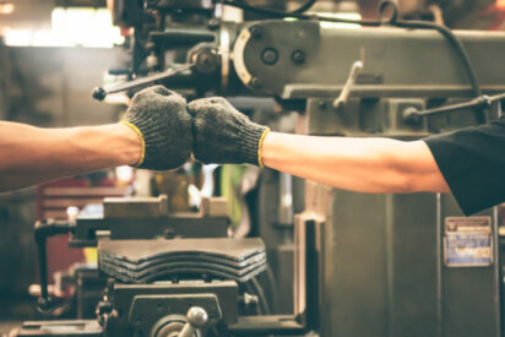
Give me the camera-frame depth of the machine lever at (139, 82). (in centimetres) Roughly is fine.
130 centimetres

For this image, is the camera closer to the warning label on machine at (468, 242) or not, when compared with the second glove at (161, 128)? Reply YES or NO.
NO

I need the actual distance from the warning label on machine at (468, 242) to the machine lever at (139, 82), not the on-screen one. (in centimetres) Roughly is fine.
66 centimetres

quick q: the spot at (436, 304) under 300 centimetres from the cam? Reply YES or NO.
YES

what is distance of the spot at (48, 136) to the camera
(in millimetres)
1013 millimetres

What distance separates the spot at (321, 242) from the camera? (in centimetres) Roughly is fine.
135 centimetres

